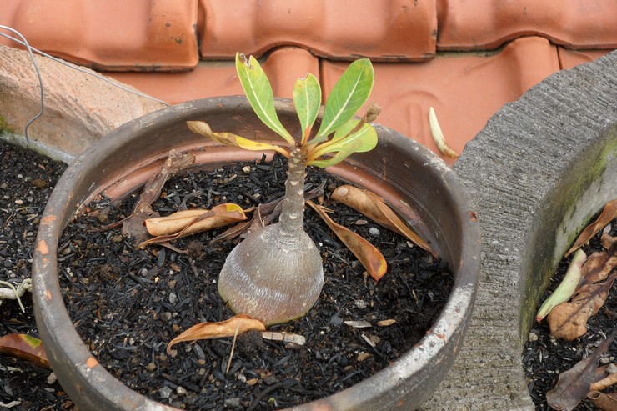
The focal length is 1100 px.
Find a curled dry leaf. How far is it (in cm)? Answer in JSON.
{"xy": [377, 212], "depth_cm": 97.2}
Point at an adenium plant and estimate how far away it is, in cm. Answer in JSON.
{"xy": [284, 243], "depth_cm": 87.6}
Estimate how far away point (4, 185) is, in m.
1.207
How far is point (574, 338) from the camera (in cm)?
108.9
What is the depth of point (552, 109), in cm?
111.3
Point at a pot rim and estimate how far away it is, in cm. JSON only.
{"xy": [343, 399], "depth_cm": 77.0}
